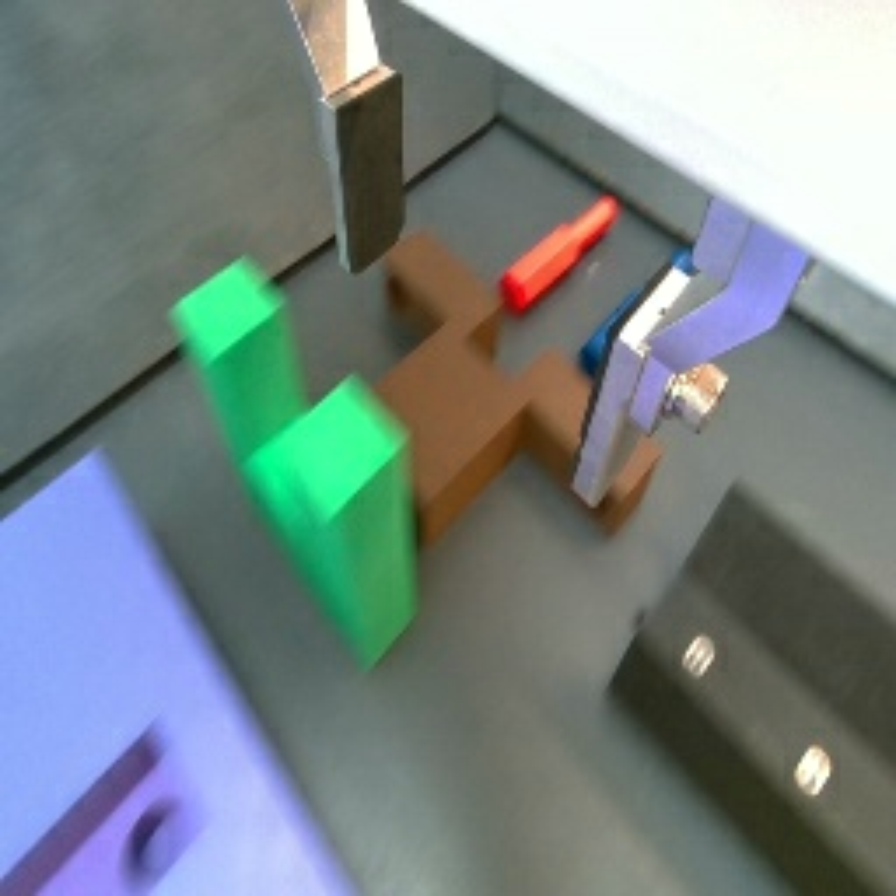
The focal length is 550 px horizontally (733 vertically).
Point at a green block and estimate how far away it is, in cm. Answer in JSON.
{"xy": [236, 327], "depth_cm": 20.3}
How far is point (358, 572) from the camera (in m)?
0.195
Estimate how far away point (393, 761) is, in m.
0.228
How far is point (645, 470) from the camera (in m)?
0.258
